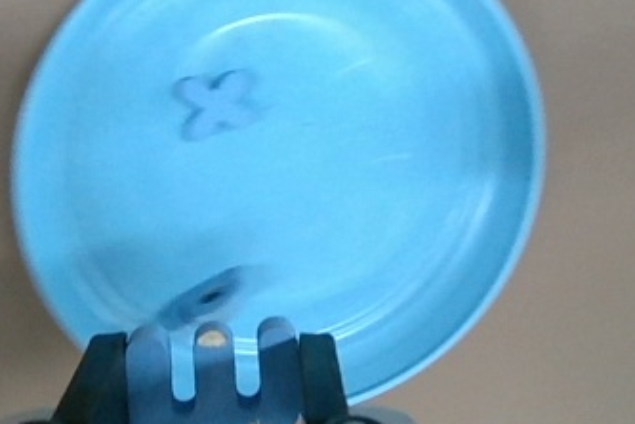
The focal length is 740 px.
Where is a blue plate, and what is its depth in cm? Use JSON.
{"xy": [283, 121], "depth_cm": 28.7}
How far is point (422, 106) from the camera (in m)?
0.294
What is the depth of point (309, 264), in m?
0.302
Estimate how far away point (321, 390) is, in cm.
13.0
